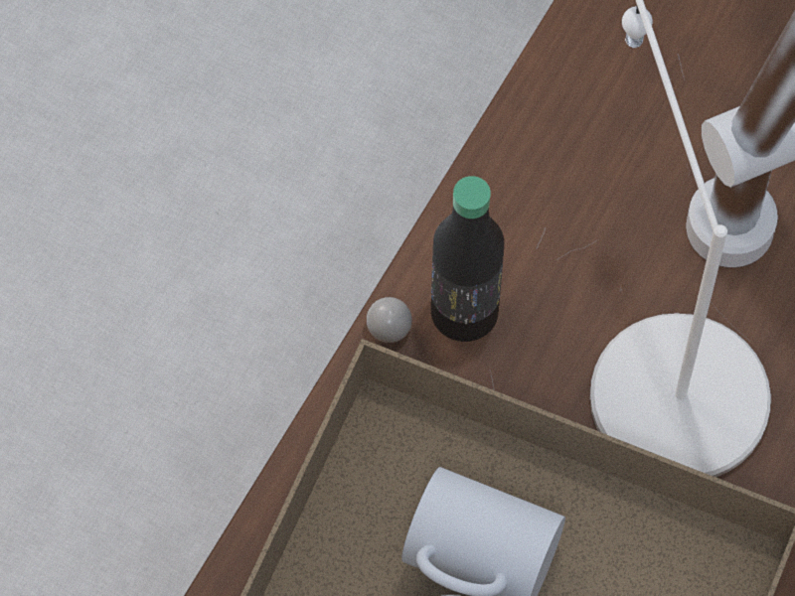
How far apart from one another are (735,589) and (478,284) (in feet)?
1.107

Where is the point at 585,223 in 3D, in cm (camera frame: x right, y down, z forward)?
(16.9, -6.7, 255.8)

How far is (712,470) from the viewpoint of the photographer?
2.444 metres

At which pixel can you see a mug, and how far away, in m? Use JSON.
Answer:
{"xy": [481, 538], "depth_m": 2.341}

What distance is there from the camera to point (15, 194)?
3.543 meters

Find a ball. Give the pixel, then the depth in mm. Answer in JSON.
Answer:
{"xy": [389, 320], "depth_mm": 2475}

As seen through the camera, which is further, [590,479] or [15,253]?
[15,253]

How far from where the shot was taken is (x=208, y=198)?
11.621 ft

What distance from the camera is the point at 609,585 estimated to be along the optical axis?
2.412m

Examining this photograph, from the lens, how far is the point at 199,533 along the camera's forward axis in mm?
3357

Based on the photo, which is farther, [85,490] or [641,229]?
[85,490]

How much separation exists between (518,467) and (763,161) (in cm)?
33.8

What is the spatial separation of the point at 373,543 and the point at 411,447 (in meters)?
0.094

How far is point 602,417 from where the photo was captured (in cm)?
246.4

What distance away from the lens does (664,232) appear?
2.554 m

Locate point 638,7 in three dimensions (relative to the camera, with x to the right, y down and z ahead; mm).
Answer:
(185, -223, 2193)

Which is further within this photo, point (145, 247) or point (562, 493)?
point (145, 247)

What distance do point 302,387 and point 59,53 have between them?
1.834 feet

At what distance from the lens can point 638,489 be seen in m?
2.448
